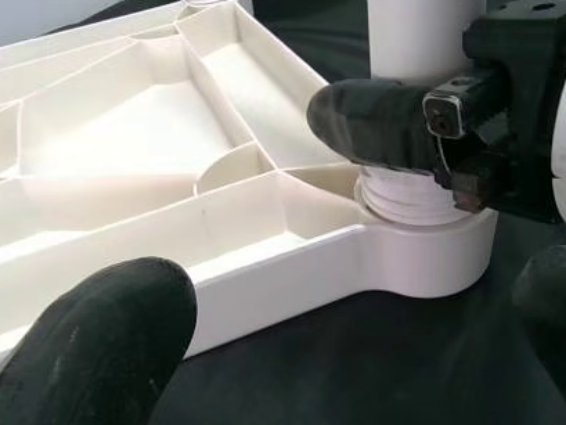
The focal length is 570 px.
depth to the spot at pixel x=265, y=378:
0.19 meters
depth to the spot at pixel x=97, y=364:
0.07 meters
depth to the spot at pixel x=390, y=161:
0.18 meters
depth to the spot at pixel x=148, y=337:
0.08 meters
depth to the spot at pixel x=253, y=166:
0.25 meters
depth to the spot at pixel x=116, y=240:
0.22 meters
